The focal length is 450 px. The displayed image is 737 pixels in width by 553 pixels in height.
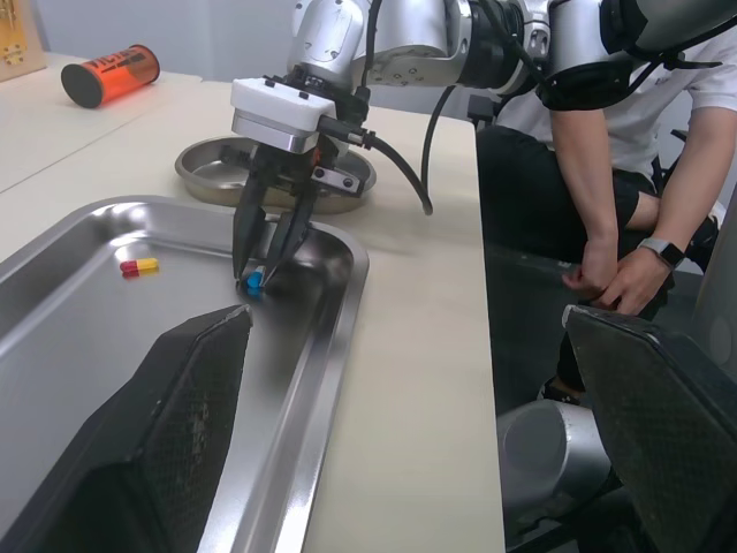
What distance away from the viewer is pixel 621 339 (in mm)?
82

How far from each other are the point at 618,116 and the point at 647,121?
0.06 metres

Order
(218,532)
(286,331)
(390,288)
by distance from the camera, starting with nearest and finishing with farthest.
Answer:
(218,532) → (286,331) → (390,288)

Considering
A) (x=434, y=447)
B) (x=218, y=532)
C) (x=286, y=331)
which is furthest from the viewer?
(x=286, y=331)

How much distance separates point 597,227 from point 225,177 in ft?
2.30

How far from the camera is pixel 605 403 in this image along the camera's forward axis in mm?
86

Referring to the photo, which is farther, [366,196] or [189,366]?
[366,196]

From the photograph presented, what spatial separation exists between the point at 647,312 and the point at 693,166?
0.29 metres

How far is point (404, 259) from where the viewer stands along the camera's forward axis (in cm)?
35.5

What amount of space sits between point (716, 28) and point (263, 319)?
0.33m

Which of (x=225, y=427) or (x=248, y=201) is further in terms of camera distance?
(x=248, y=201)

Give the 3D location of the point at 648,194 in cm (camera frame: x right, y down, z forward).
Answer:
(56.1, -16.9, 91.1)

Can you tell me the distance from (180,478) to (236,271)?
24.4 centimetres

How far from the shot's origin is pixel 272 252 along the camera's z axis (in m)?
0.30

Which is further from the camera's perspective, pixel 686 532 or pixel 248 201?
pixel 248 201

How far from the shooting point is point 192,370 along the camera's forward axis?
69mm

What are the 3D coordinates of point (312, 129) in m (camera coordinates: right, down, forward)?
(-0.033, -0.083, 0.255)

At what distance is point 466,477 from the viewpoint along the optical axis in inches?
8.62

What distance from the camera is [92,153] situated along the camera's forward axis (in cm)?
44.3

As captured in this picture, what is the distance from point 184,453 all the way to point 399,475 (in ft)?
0.56

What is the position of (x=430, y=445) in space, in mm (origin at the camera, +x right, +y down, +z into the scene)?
(30, 85, 230)

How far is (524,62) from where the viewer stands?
13.01 inches

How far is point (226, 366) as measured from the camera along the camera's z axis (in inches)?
3.28
